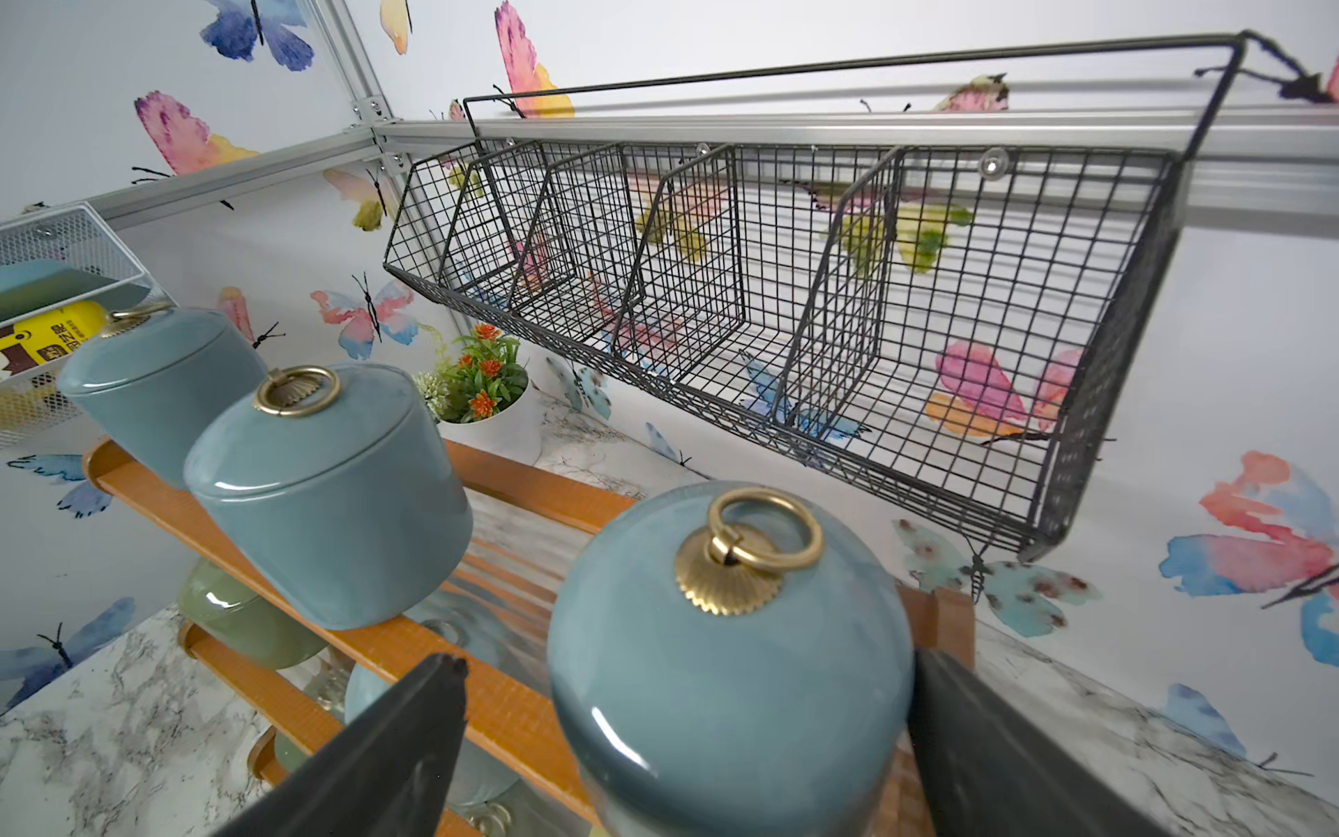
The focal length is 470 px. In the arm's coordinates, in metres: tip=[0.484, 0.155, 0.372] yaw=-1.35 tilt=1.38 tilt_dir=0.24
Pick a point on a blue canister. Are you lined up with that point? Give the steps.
Blue canister: at (323, 478)
Going straight down, the gripper lands at: (675, 682)
Gap right in the picture ≈ -0.117 m
Gap up in the picture ≈ 0.065 m
Picture right, in the arm's axes = (cos(yaw), sin(yaw)) = (cos(-1.35), sin(-1.35)) = (0.219, -0.976)
Picture up, in the arm's axes = (-sin(yaw), cos(yaw)) = (0.976, 0.219)
Move = gap right × picture right + gap up × picture up = -0.117 × (0.219, -0.976) + 0.065 × (0.976, 0.219) = (0.038, 0.128) m
New position = tip + move = (0.484, 0.155) + (0.038, 0.128) = (0.522, 0.283) m
Length of the move = √(0.038² + 0.128²) = 0.134 m
Lined up (within 0.02 m)? 0.134 ≥ 0.02, so no
